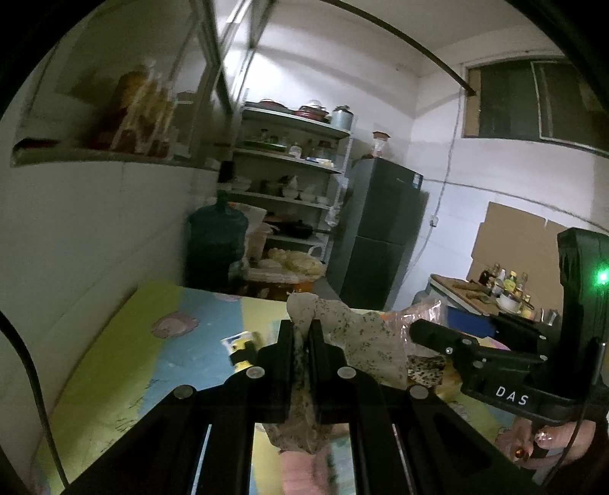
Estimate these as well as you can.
range the colourful mat @ column 125, row 361 to the surface at column 342, row 220: 2.235 metres
dark fridge pixel: column 384, row 228
extra depth of the surface at column 420, row 105 over the surface at column 318, row 314: 1.961 metres
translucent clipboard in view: No
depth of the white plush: Not in view
range to the beige speckled cloth: 0.125 metres
